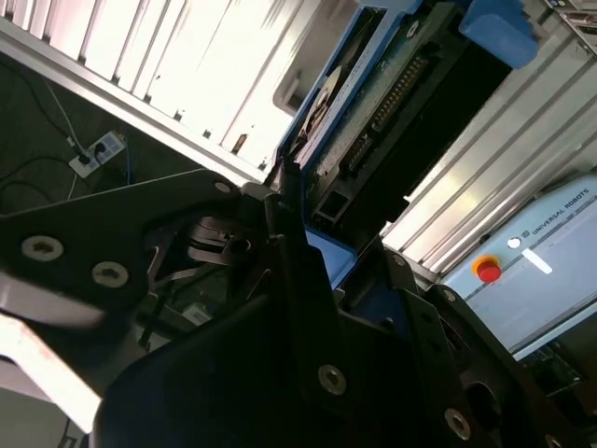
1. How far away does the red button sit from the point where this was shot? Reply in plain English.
Depth: 50.1 cm.
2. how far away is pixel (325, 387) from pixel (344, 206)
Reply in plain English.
Looks like 7.2 cm.
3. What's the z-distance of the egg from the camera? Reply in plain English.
I can't find the egg in this picture.
